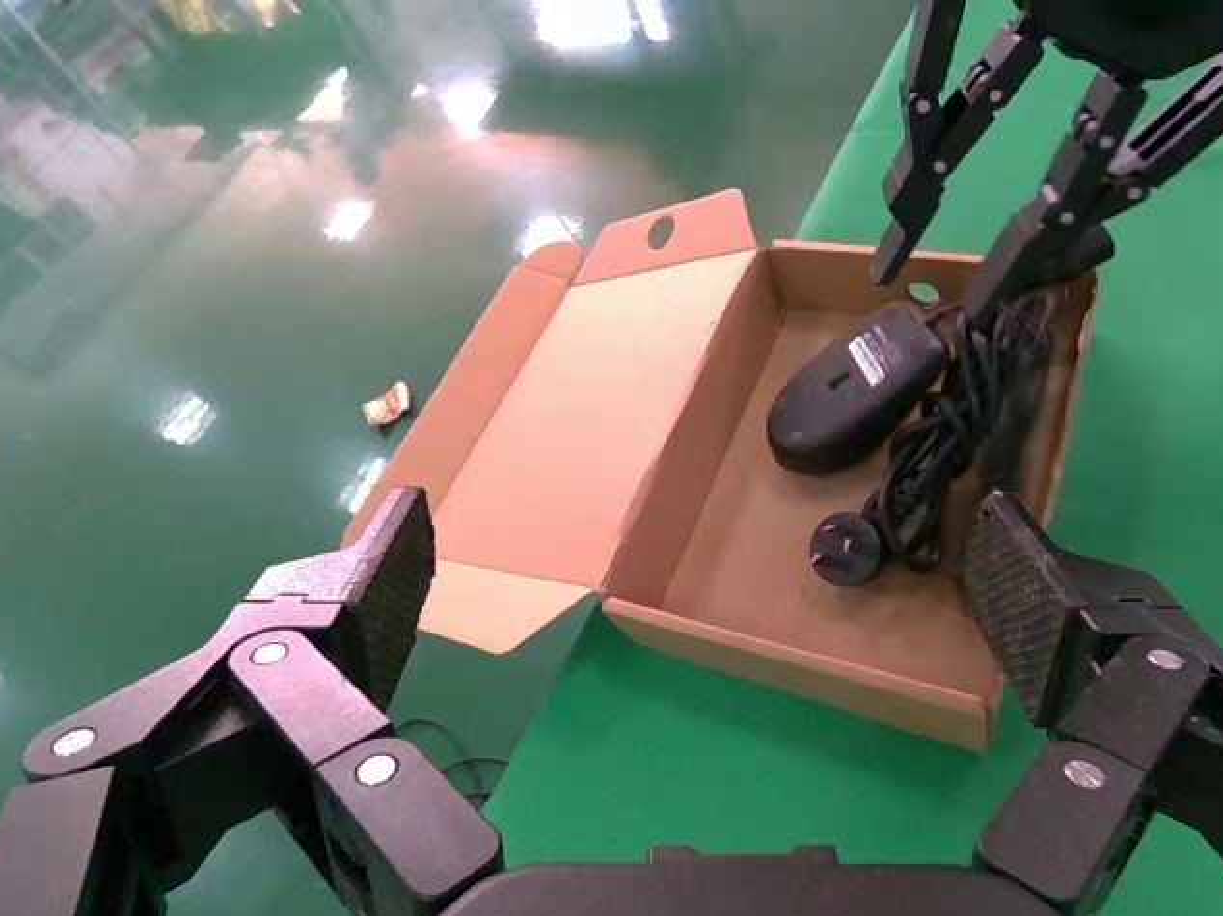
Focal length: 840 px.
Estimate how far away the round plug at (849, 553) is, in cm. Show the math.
True span: about 3.5 cm
Opposite edges: (820, 524), (873, 577)
Span in pixels = sqrt((873 - 820)^2 + (577 - 524)^2) = 75 px
Depth = focal length * true span / span in pixels = 840 * 3.5 / 75 = 39.2 cm
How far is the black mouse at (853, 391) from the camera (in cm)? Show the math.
True span: about 10.3 cm
Opposite edges: (781, 464), (928, 317)
Span in pixels = sqrt((928 - 781)^2 + (464 - 317)^2) = 208 px
Depth = focal length * true span / span in pixels = 840 * 10.3 / 208 = 41.6 cm
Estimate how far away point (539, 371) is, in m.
0.544
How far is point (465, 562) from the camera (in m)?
0.474
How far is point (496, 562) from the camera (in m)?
0.465
